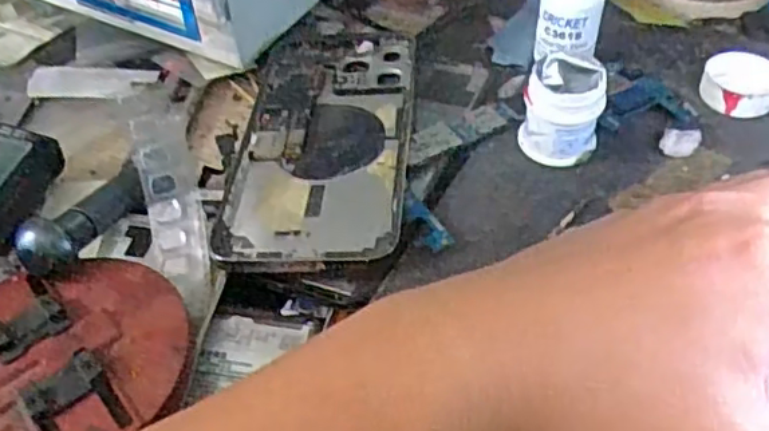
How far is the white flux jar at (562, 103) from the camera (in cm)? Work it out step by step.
Endpoints: (562, 53), (562, 167)
True size ≈ 5.0 cm
Size in pixels = 167 - 53 = 114 px
Focal length ≈ 760 px
Depth = focal length × true size / size in pixels = 760 × 5.0 / 114 = 33.3 cm
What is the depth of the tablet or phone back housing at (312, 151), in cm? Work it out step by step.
Endpoints: (309, 36), (309, 268)
True size ≈ 10.7 cm
Size in pixels = 268 - 36 = 232 px
Depth = focal length × true size / size in pixels = 760 × 10.7 / 232 = 35.1 cm
